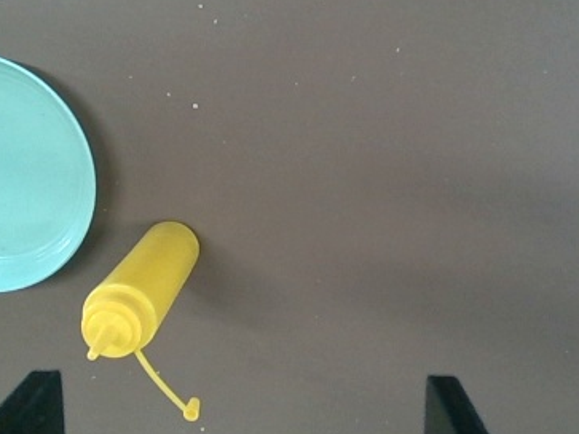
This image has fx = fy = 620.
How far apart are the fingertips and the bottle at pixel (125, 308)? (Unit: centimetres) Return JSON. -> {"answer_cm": 23.1}
